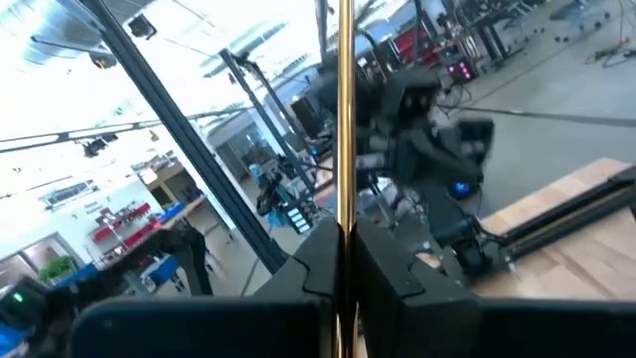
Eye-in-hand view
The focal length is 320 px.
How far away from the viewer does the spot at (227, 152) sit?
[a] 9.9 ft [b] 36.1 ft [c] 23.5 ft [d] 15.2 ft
[d]
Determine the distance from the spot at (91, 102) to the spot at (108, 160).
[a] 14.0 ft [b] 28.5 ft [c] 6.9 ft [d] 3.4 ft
[d]
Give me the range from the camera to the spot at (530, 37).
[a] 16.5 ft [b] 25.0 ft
[a]
